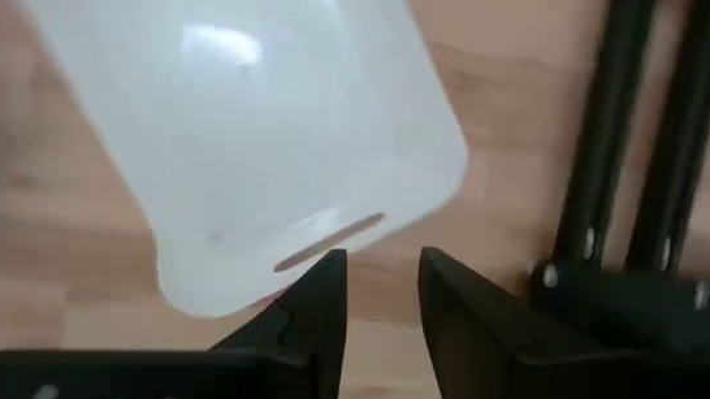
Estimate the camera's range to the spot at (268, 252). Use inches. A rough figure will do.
10 in
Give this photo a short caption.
Gripper above a wooden surface
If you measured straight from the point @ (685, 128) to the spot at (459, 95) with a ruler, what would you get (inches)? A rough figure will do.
6 in
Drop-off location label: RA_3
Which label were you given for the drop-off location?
The drop-off location label is RA_3.
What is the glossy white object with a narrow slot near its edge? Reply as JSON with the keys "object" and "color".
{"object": "plastic tray or shallow container", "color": "white"}
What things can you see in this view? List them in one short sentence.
I can see a white plastic tray-like object, two dark parallel bars, black gripper fingers and a wooden surface.
